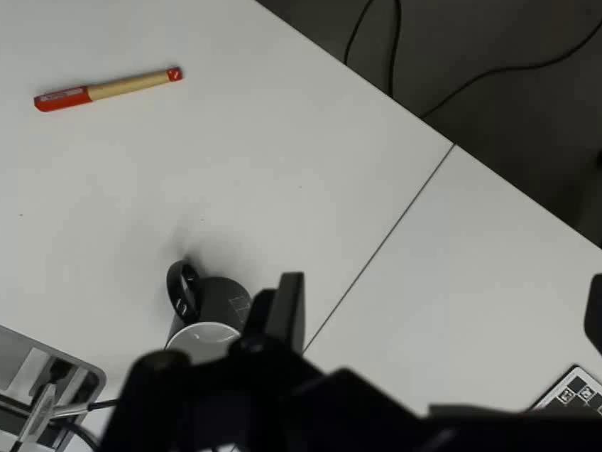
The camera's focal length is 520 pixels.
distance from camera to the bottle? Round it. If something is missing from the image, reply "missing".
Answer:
missing
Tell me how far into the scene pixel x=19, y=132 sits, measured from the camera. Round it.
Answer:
Around 52 cm
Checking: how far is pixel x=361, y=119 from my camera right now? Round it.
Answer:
Around 54 cm
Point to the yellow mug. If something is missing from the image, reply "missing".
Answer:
missing
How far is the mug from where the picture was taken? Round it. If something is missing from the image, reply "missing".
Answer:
Around 56 cm
